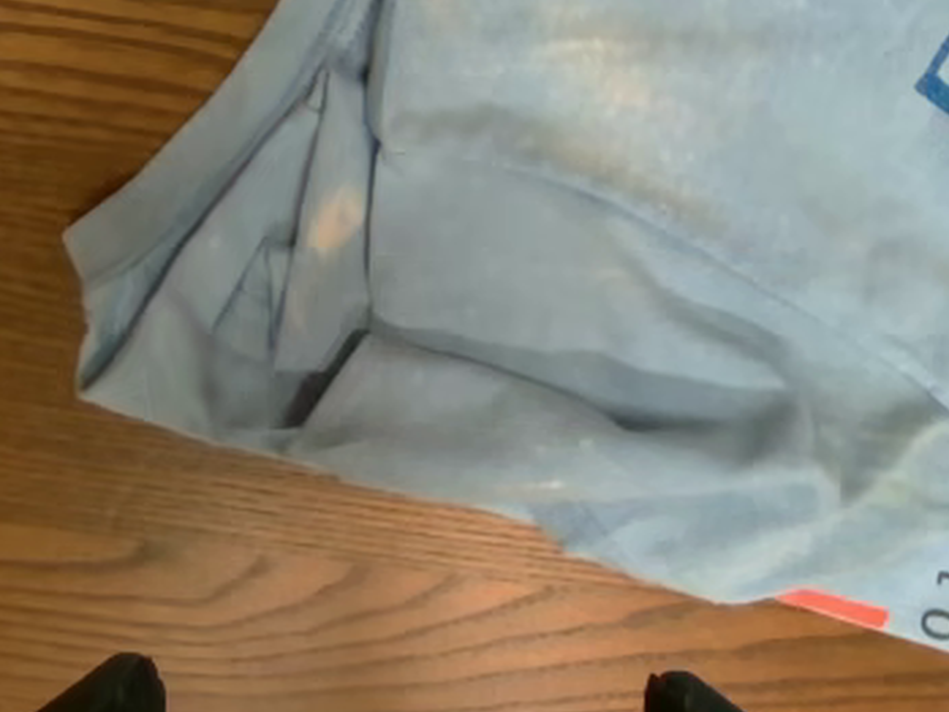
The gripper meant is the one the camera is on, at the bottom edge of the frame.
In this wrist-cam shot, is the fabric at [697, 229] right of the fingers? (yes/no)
yes

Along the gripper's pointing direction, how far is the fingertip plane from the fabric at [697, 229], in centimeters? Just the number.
17.4

